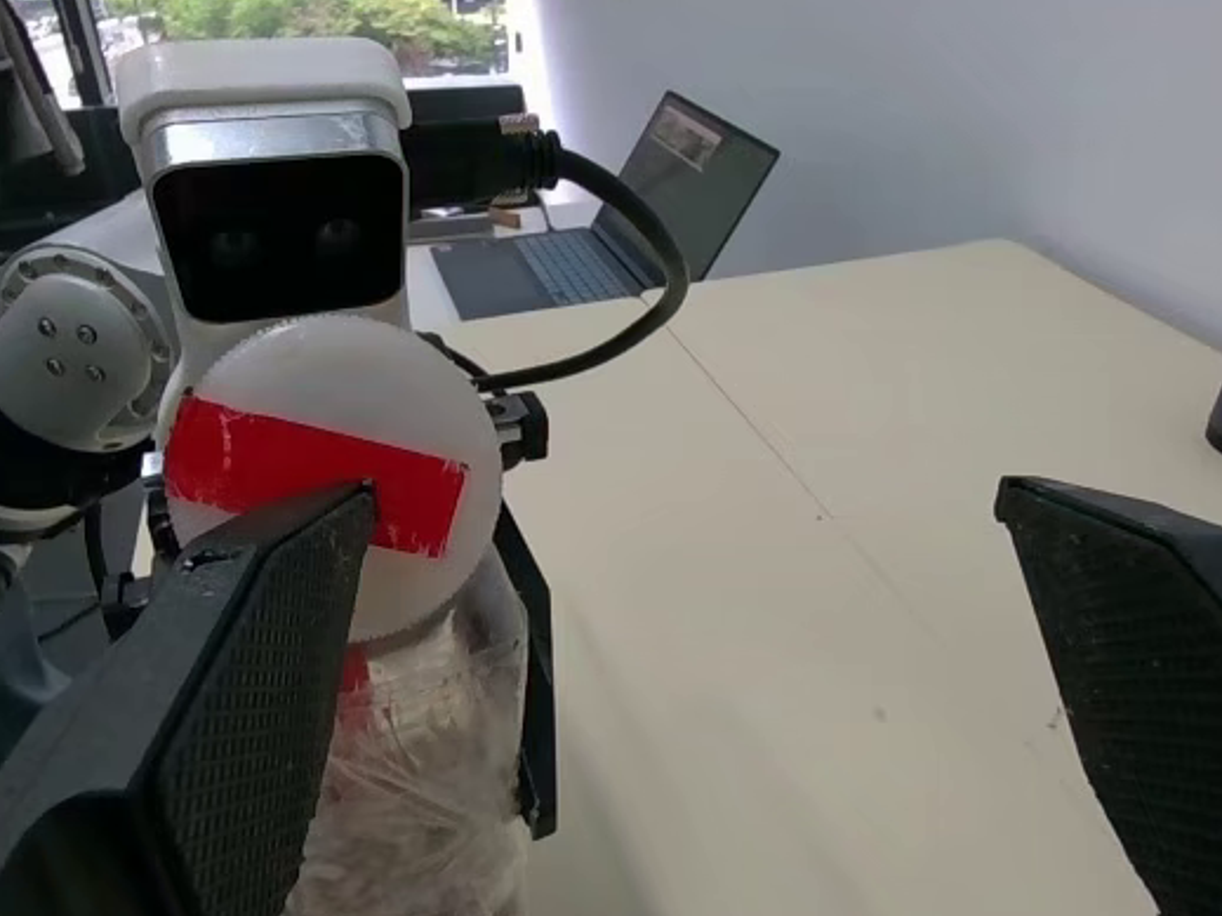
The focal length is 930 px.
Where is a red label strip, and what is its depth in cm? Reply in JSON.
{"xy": [234, 462], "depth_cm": 12.0}
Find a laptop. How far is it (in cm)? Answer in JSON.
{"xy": [698, 168], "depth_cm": 106.8}
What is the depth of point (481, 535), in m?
0.134
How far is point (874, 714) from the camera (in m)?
0.400
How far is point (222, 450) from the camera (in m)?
0.120
